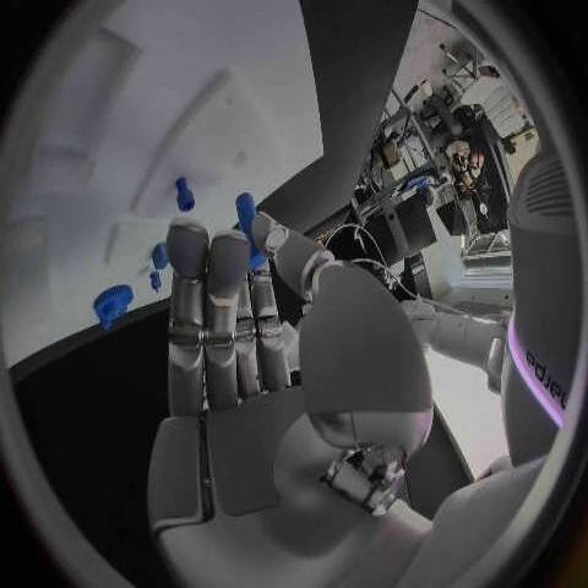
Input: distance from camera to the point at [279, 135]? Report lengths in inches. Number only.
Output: 5.0
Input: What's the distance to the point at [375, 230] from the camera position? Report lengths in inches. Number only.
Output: 41.4
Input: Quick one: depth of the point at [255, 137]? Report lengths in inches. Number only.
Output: 4.5
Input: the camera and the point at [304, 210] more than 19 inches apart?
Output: no
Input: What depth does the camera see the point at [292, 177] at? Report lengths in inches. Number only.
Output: 8.4
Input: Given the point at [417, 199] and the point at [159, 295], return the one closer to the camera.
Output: point at [159, 295]
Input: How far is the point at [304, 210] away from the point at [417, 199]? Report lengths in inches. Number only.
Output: 38.8
